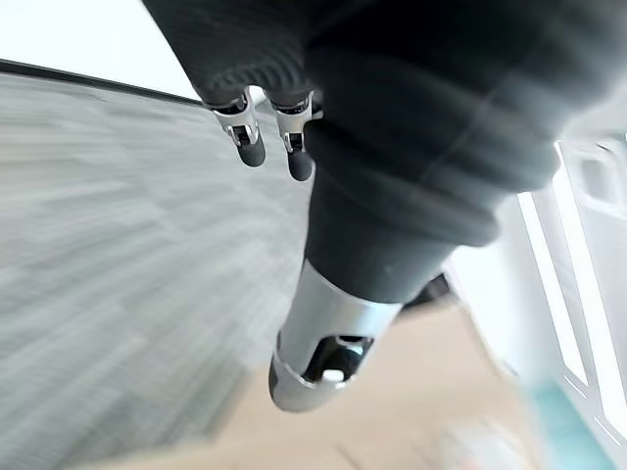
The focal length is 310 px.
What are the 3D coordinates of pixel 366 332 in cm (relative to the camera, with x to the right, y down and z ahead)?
(1.2, 2.0, 7.5)

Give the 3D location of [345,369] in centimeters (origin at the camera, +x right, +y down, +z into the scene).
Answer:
(0.7, 3.1, 8.1)

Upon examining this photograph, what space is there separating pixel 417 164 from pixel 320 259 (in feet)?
0.094

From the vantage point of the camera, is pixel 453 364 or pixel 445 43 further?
pixel 453 364

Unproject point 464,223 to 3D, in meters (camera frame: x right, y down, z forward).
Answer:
(0.029, -0.006, 0.061)

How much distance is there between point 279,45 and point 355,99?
0.105 feet

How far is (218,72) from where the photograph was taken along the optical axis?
0.089 metres

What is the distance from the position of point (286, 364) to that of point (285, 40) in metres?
0.081

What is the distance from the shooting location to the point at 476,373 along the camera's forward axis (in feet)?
0.523

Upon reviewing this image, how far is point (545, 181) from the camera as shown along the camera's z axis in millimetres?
62

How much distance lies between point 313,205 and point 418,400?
0.424 ft

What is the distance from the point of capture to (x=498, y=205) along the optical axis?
6.4 cm

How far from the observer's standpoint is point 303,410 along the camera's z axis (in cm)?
9.8

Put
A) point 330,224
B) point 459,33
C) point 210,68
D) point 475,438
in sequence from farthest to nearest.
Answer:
point 475,438, point 210,68, point 330,224, point 459,33

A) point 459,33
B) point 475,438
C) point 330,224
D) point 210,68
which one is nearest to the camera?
point 459,33

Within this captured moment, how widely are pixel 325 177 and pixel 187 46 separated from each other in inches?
2.11

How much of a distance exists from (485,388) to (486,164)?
0.139m

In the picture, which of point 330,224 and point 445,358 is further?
point 445,358

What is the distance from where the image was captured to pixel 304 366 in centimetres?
8.2

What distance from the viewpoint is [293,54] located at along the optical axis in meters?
0.071

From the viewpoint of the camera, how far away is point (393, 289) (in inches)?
2.66

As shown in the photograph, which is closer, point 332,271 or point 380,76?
point 380,76

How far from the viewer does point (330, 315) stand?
0.236 ft
